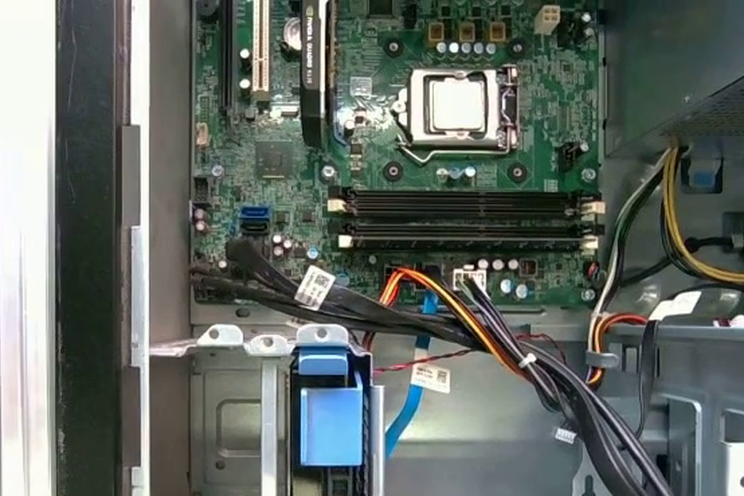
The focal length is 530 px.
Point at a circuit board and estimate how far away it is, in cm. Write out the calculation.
Position in the image: (257, 163)
Edge pixels: (195, 152), (598, 152)
Apparent span = 598 - 195 = 403 px
True span ~ 24.2 cm
Distance = focal length * true span / apparent span = 530 * 24.2 / 403 = 31.8 cm
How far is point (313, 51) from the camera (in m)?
0.248
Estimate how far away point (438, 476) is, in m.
0.337
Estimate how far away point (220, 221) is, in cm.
31.5
